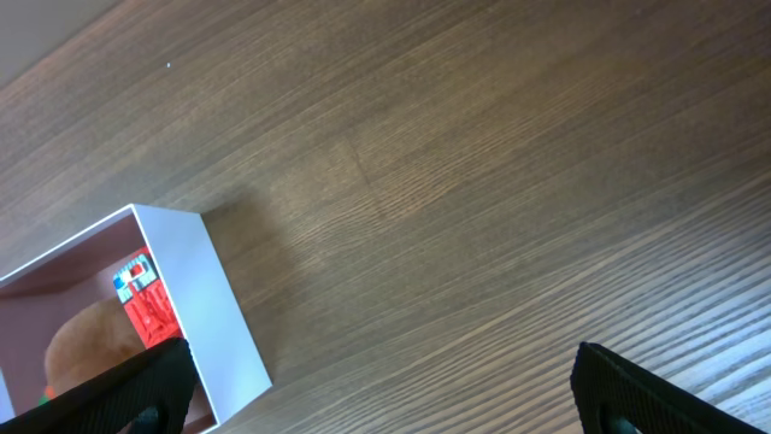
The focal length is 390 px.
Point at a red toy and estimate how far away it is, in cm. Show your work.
Location: (143, 306)
Endpoints: (125, 308), (165, 290)
Span in pixels = √((165 - 125)² + (308 - 290)²) = 44 px
Physical span ≈ 3.9 cm
Depth = focal length · physical span / span in pixels = 390 · 3.9 / 44 = 34.6 cm
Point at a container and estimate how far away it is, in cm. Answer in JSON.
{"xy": [229, 315], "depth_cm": 37.3}
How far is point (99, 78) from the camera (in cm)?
44.6
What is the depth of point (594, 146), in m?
0.35
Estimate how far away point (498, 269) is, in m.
0.35
